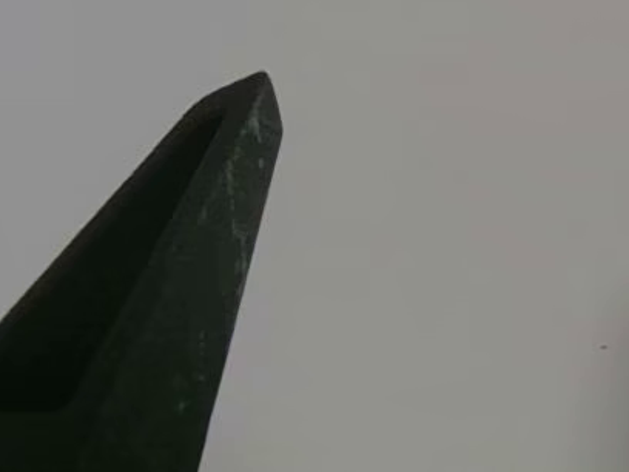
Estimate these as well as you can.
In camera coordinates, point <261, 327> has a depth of 21.2cm.
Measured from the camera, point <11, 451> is 8.0cm away.
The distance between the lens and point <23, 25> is 28.8cm.
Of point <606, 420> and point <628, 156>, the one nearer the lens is point <606, 420>.
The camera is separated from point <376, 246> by 21.7cm.
